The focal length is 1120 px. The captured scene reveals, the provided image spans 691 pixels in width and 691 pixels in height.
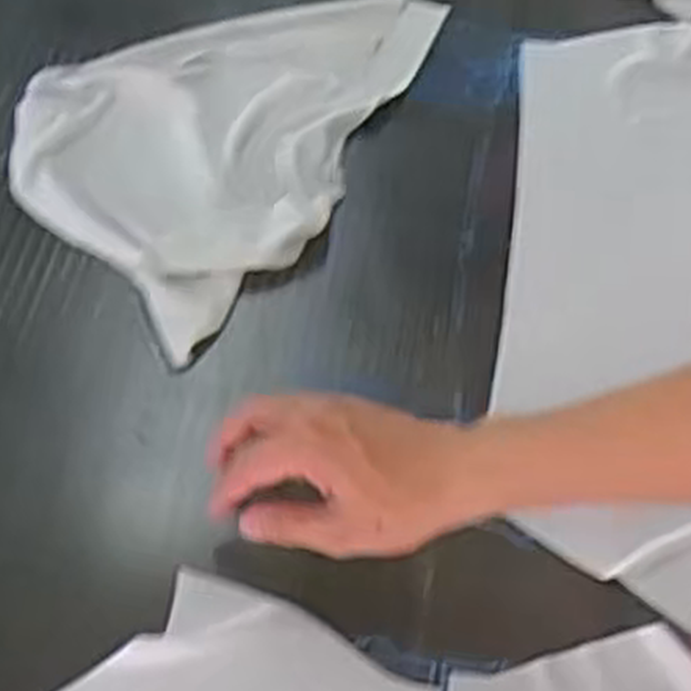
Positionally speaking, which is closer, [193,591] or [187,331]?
[193,591]

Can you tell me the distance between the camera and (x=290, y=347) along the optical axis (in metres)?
0.709

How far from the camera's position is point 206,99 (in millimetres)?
812

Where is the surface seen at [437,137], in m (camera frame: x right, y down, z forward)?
(0.066, -0.149, 0.810)

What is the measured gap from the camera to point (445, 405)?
70.3cm

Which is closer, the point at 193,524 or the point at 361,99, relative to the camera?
the point at 193,524

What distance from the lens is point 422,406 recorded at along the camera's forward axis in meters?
0.705

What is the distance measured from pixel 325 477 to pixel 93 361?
21.5 cm

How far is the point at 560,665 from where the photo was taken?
60.4 cm

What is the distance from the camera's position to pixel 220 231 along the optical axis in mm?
734

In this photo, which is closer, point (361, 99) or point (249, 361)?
point (249, 361)

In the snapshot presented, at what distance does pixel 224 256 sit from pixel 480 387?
184 millimetres

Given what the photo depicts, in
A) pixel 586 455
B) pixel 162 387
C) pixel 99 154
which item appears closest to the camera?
pixel 586 455

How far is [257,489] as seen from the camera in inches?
22.87

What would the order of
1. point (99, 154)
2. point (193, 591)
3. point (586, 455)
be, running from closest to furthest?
point (586, 455), point (193, 591), point (99, 154)

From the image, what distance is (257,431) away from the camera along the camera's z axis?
60.7 centimetres

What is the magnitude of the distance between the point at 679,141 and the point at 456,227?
0.200m

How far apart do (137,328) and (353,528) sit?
0.748ft

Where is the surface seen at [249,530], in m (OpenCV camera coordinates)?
(-0.051, 0.099, 0.598)

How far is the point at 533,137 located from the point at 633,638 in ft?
1.244

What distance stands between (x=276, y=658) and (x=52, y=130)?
1.322ft

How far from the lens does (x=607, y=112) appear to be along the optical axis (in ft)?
2.789

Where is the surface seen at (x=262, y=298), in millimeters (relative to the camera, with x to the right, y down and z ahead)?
(-54, -30, 722)
